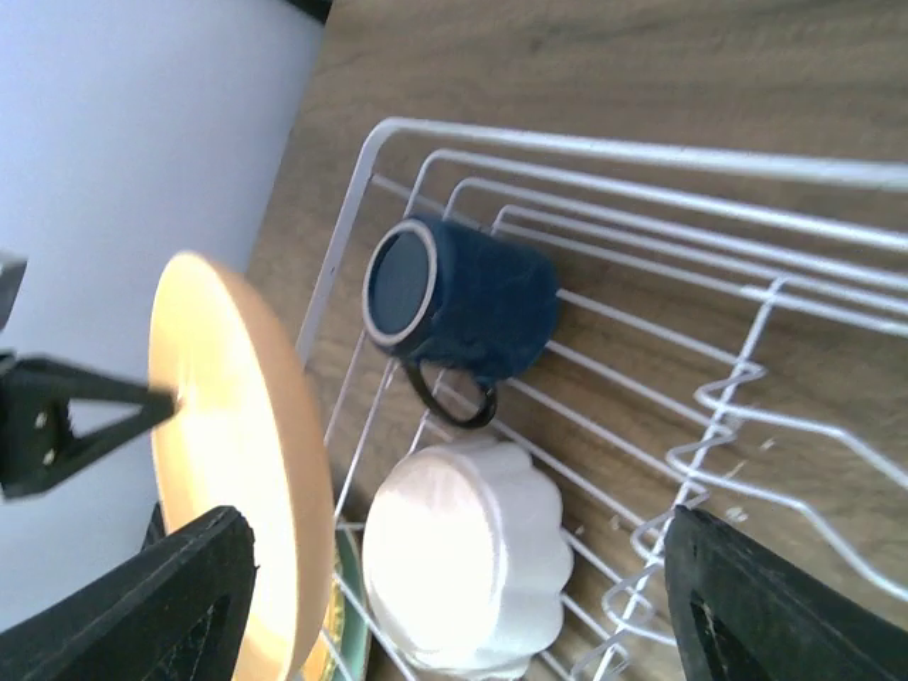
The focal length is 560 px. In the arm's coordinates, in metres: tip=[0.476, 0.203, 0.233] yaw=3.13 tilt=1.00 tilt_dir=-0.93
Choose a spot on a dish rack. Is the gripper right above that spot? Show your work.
Dish rack: pixel (799, 266)
Spot straight below the gripper: (790, 520)
Gap right in the picture ~ 0.024 m
Gap up in the picture ~ 0.114 m
Picture right, in the arm's axes = (cos(yaw), sin(yaw)) = (cos(3.13), sin(3.13)) = (-1.000, 0.012)
Picture up, in the arm's axes = (-sin(yaw), cos(yaw)) = (-0.012, -1.000)
Move = gap right * picture right + gap up * picture up = 0.024 * (-1.000, 0.012) + 0.114 * (-0.012, -1.000) = (-0.025, -0.114) m
Target = tip + move = (0.476, 0.203) + (-0.025, -0.114) = (0.451, 0.089) m
Length of the move = sqrt((-0.025)**2 + (-0.114)**2) = 0.117 m
Lined up (within 0.02 m)? 0.117 >= 0.02, so no
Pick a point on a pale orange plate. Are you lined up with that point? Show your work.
Pale orange plate: pixel (241, 446)
Spot straight below the gripper: (790, 520)
Gap right in the picture ~ -0.221 m
Gap up in the picture ~ 0.037 m
Picture right, in the arm's axes = (cos(yaw), sin(yaw)) = (cos(3.13), sin(3.13)) = (-1.000, 0.012)
Picture up, in the arm's axes = (-sin(yaw), cos(yaw)) = (-0.012, -1.000)
Move = gap right * picture right + gap up * picture up = -0.221 * (-1.000, 0.012) + 0.037 * (-0.012, -1.000) = (0.221, -0.040) m
Target = tip + move = (0.476, 0.203) + (0.221, -0.040) = (0.697, 0.163) m
Length of the move = sqrt(0.221**2 + (-0.040)**2) = 0.225 m
Lined up (within 0.02 m)? 0.225 >= 0.02, so no
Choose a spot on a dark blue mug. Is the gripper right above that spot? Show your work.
Dark blue mug: pixel (461, 298)
Spot straight below the gripper: (790, 520)
Gap right in the picture ~ -0.113 m
Gap up in the picture ~ 0.110 m
Picture right, in the arm's axes = (cos(yaw), sin(yaw)) = (cos(3.13), sin(3.13)) = (-1.000, 0.012)
Picture up, in the arm's axes = (-sin(yaw), cos(yaw)) = (-0.012, -1.000)
Move = gap right * picture right + gap up * picture up = -0.113 * (-1.000, 0.012) + 0.110 * (-0.012, -1.000) = (0.112, -0.111) m
Target = tip + move = (0.476, 0.203) + (0.112, -0.111) = (0.588, 0.092) m
Length of the move = sqrt(0.112**2 + (-0.111)**2) = 0.158 m
Lined up (within 0.02 m)? 0.158 >= 0.02, so no
